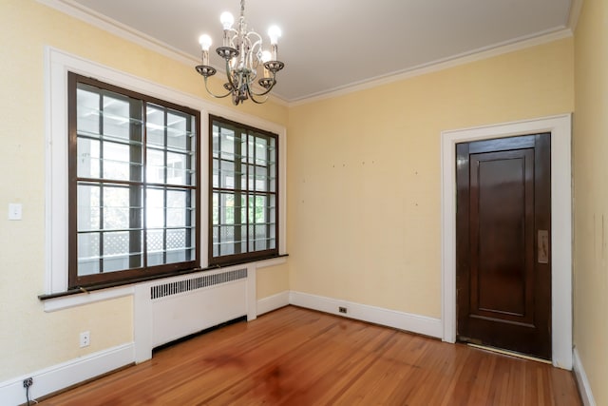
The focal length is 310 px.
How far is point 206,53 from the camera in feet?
6.24

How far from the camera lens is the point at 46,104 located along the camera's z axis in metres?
2.34

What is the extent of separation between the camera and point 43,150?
2.33m

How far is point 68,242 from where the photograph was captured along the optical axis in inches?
95.8

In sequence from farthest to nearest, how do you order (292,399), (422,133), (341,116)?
1. (341,116)
2. (422,133)
3. (292,399)

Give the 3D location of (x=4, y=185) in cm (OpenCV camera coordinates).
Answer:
(-206, -12, 216)

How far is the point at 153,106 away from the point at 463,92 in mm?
3108

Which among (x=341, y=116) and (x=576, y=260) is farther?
(x=341, y=116)

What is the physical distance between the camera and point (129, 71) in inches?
111

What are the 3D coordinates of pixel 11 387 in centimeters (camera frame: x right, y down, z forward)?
(-200, 126, 215)

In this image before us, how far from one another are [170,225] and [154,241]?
0.22 m

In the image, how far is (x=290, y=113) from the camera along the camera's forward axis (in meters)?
4.63

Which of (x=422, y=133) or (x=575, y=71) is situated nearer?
(x=575, y=71)

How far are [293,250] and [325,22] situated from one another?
116 inches

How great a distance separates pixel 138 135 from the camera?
2934 millimetres

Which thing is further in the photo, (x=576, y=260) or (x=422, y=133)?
(x=422, y=133)

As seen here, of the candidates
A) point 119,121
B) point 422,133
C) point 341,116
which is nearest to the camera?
point 119,121

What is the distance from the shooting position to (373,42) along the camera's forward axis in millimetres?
2963

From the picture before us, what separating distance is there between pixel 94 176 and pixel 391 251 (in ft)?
10.0

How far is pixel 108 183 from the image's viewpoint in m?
2.69

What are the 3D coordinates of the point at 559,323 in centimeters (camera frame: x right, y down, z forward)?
(222, 105, 273)

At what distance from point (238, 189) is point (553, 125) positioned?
10.6ft

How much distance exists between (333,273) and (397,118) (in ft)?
6.85
